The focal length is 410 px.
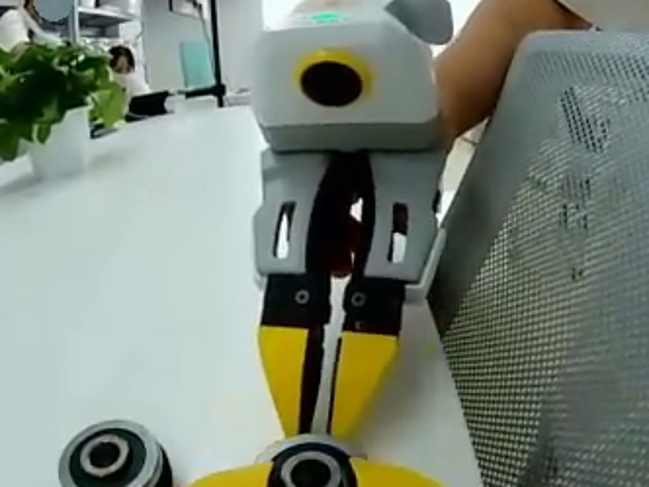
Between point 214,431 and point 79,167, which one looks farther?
point 79,167

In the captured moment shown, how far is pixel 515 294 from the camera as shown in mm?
193

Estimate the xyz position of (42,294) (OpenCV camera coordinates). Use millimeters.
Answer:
(-222, 36, 268)

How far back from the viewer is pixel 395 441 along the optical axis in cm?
15.2

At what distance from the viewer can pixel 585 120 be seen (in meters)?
0.179

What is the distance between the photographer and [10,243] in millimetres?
377

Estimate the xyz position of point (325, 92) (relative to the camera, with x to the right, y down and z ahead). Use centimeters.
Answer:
(0.0, -5.8, 15.2)

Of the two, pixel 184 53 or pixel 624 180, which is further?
pixel 184 53

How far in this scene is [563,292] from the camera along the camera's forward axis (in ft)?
0.531

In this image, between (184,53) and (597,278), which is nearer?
(597,278)

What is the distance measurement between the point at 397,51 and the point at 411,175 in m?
0.056

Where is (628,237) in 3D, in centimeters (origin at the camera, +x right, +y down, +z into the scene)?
(12.3, -0.5, 13.5)

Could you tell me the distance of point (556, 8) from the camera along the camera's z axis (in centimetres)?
26.7

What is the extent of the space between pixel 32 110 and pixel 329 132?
72.2 centimetres

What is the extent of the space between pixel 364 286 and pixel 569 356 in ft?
0.298

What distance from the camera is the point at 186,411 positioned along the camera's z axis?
0.168 metres

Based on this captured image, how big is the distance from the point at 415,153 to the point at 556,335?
10.2 cm

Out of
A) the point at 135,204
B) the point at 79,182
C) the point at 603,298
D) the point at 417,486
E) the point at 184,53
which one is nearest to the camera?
the point at 417,486

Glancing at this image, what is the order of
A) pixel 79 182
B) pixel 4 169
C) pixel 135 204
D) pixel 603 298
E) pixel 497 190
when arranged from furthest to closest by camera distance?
pixel 4 169 → pixel 79 182 → pixel 135 204 → pixel 497 190 → pixel 603 298

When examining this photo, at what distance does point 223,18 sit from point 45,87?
5.128 meters

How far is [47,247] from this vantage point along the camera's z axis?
0.356m

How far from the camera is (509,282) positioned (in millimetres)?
201
